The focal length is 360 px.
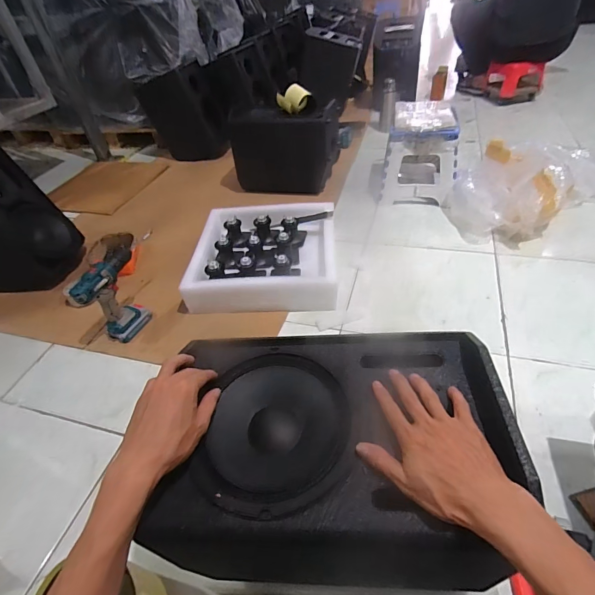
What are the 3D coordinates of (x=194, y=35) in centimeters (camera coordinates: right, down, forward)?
(-55.3, -140.9, 194.4)

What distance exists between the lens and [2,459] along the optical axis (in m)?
0.795

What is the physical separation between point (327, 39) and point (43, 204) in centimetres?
155.2

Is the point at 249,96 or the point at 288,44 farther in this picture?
the point at 288,44

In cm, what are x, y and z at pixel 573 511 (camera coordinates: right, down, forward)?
(46.5, 36.1, 61.1)

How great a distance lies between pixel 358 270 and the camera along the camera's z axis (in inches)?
43.17

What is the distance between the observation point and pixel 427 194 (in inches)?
51.26

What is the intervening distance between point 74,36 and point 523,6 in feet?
6.793

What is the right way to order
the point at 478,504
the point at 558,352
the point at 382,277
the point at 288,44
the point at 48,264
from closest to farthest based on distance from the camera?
the point at 478,504 < the point at 558,352 < the point at 382,277 < the point at 48,264 < the point at 288,44

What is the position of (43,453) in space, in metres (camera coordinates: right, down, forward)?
(-0.601, 0.370, 0.855)

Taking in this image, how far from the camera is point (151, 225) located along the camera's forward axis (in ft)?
4.744

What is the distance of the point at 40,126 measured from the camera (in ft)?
6.885

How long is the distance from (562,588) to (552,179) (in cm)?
106.4

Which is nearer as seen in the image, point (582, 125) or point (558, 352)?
point (558, 352)

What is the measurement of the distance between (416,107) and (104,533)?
1.473 m

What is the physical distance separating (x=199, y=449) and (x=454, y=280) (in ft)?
2.870

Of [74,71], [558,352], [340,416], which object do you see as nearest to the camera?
[340,416]

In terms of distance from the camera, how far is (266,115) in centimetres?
140.6

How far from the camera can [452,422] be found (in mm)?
376

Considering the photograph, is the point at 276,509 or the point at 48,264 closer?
the point at 276,509

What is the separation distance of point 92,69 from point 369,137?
1.347 m

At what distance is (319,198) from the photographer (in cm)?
146.3

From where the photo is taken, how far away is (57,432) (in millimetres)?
875
